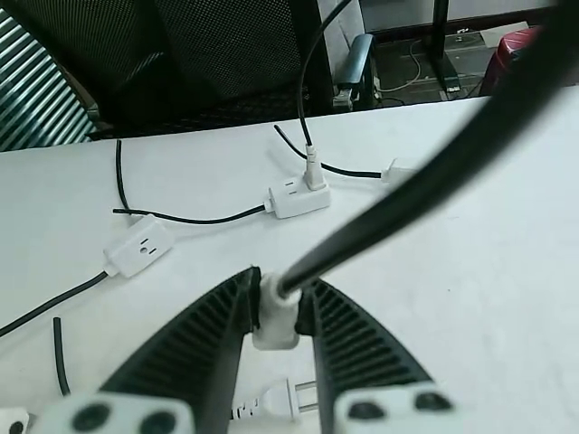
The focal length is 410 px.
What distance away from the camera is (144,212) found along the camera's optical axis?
359 millimetres

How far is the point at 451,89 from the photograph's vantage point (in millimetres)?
1198

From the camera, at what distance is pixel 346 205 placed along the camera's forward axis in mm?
328

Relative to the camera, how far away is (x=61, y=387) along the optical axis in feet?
0.880

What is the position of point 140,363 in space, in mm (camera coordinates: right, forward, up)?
(-30, 87, -32)

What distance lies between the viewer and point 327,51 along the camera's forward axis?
20.76 inches

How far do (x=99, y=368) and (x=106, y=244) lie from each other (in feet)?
0.369

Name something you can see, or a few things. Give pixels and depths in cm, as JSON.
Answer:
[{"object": "white plug", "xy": [274, 321], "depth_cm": 12.2}, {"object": "loose plug", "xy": [270, 398], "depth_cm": 24.6}]

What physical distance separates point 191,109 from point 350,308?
0.584m

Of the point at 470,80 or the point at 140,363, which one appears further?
the point at 470,80

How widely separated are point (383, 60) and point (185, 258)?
1.257 meters

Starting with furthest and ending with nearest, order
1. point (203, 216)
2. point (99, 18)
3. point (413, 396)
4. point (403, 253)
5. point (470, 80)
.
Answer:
point (470, 80) → point (99, 18) → point (203, 216) → point (403, 253) → point (413, 396)

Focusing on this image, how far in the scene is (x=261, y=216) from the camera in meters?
0.339

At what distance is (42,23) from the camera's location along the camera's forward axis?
1.848ft

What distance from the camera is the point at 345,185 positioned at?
0.342m

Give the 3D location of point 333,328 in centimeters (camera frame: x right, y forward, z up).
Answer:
(1.2, 10.2, -2.9)

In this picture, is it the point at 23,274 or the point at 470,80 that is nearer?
the point at 23,274
